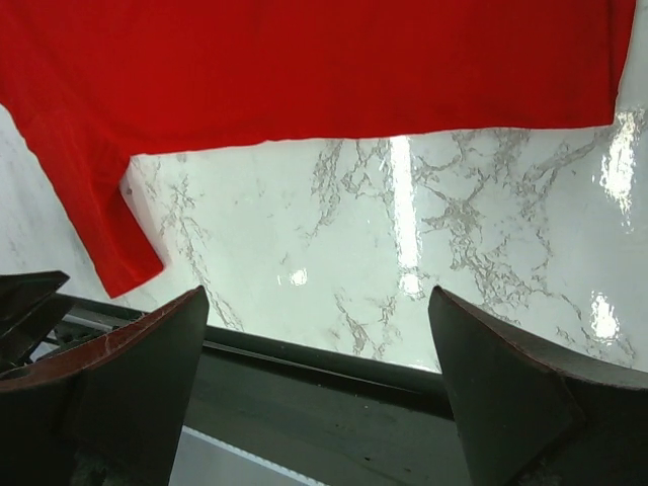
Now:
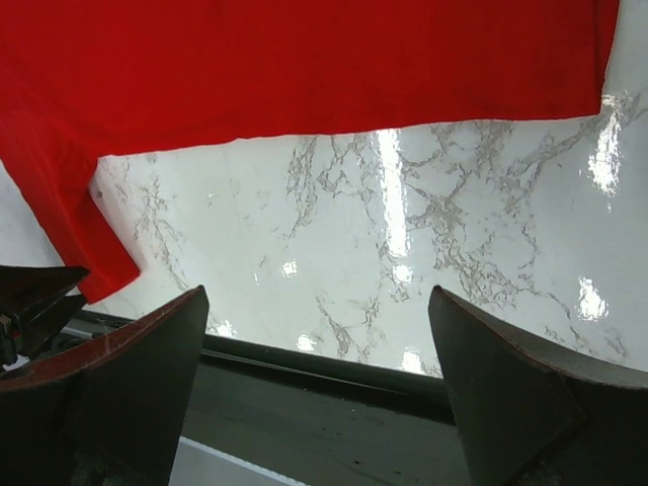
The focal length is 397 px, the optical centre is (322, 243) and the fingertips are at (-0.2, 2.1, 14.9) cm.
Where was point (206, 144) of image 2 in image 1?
[235, 145]
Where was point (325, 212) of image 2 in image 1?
[347, 212]
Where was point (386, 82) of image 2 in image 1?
[410, 90]
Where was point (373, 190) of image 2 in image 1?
[394, 192]
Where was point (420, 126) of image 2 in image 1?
[441, 132]
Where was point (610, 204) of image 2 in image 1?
[621, 210]
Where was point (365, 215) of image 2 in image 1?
[385, 216]
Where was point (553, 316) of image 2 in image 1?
[564, 317]
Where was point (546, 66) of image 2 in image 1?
[562, 78]
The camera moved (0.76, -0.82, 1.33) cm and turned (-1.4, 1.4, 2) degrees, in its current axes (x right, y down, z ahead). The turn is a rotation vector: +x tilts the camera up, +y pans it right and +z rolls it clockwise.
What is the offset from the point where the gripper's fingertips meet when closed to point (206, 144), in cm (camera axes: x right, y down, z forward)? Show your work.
Same point in image 1: (235, 145)
Lens distortion: small
Corrected for the turn = (235, 145) rotated by (1.4, -1.4, -2) degrees = (221, 137)
Disparity in x = 221 − 206 = 15 px
Pixels from centre = 221 − 322 = -101 px
Depth = (focal length × move right − pixels from centre × move ahead) ÷ disparity = (397 × 0.76 − (-101) × 1.33) ÷ 15 = (301.72 − (-134.33)) ÷ 15 = 436.05 ÷ 15 = 29.1 cm
Right of the camera = (x − centre x) × depth ÷ focal length = (206 − 322) × 29.1 ÷ 397 = -8.5 cm
Down from the camera = (y − centre y) × depth ÷ focal length = (144 − 243) × 29.1 ÷ 397 = -7.3 cm
From the fingertips = (right, down, depth) − fingertips = (-8.5, -7.3, 29.1) − (-0.2, 2.1, 14.9) = (-8.3, -9.4, 14.2) cm
Would closing now pinch that exact spot? no
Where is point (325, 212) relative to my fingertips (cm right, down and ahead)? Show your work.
Same point in image 1: (347, 212)
Lens distortion: small
Corrected for the turn = (347, 212) rotated by (1.4, -1.4, -2) degrees = (336, 202)
Disparity in x = 336 − 325 = 11 px
Pixels from centre = 336 − 322 = 14 px
Depth = (focal length × move right − pixels from centre × move ahead) ÷ disparity = (397 × 0.76 − 14 × 1.33) ÷ 11 = (301.72 − 18.62) ÷ 11 = 283.1 ÷ 11 = 25.7 cm
Right of the camera = (x − centre x) × depth ÷ focal length = (325 − 322) × 25.7 ÷ 397 = 0.2 cm
Down from the camera = (y − centre y) × depth ÷ focal length = (212 − 243) × 25.7 ÷ 397 = -2.0 cm
From the fingertips = (right, down, depth) − fingertips = (0.2, -2.0, 25.7) − (-0.2, 2.1, 14.9) = (0.4, -4.1, 10.8) cm
Would closing now pinch that exact spot? no
